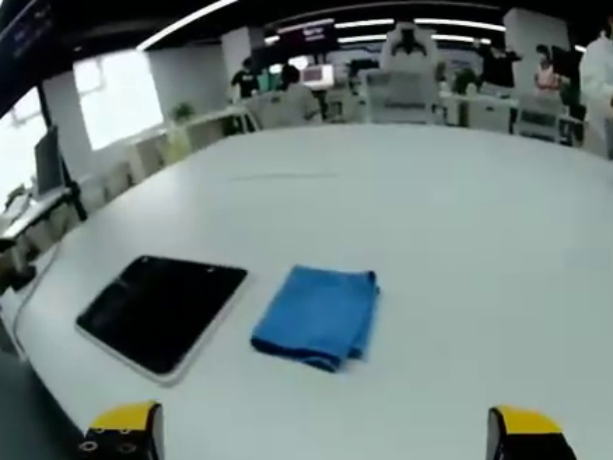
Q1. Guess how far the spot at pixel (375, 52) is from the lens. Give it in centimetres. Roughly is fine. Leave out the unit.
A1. 503

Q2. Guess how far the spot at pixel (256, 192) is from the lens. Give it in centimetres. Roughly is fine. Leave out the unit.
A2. 58

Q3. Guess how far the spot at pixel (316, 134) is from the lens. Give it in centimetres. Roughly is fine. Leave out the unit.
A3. 101

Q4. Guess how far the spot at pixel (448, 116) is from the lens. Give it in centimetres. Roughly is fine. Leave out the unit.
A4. 247

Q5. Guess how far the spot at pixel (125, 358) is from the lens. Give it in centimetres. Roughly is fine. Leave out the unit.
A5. 24

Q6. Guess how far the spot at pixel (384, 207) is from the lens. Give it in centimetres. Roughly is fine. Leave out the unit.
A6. 44

